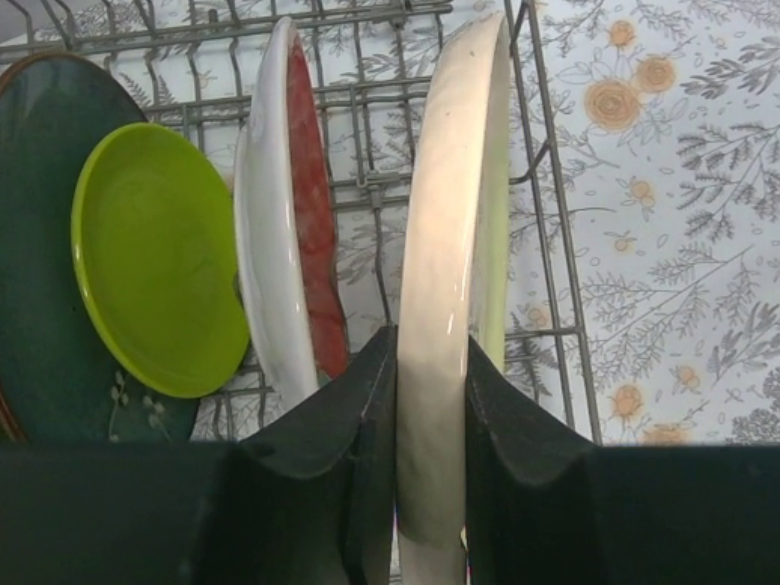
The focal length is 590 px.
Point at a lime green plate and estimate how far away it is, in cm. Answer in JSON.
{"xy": [152, 236], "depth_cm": 31.4}
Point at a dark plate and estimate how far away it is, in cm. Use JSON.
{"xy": [53, 379], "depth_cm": 23.3}
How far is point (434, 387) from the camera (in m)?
0.11
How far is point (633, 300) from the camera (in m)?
0.40
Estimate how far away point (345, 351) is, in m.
0.39
